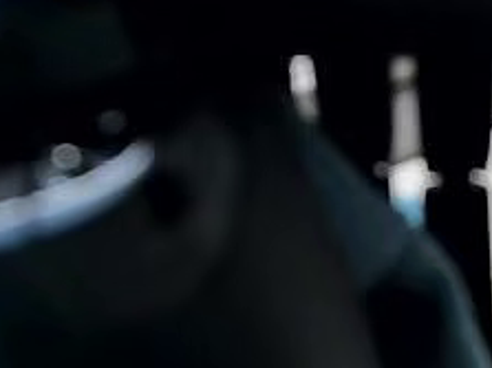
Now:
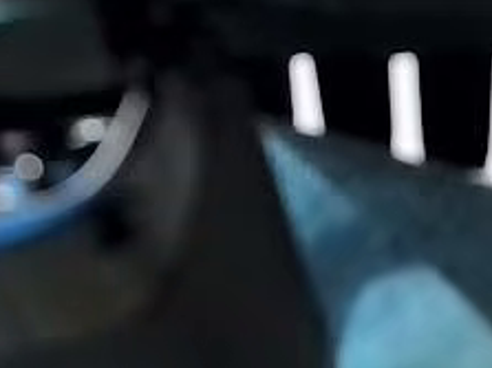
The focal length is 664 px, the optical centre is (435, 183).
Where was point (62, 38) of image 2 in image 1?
on the gripper
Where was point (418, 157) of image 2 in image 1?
on the gripper
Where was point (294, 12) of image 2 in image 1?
on the gripper
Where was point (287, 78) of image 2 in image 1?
on the gripper
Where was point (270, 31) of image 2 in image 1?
on the gripper
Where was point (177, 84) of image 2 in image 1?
on the gripper
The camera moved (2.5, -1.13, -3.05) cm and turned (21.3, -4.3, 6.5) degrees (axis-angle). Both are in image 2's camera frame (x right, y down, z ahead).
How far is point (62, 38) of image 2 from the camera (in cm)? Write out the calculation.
Same point in image 1: it moves with the camera, so can't triangulate
Depth by eye ≈ 5.0 cm
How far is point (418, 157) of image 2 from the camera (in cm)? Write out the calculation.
Same point in image 1: it moves with the camera, so can't triangulate
Depth by eye ≈ 11.8 cm
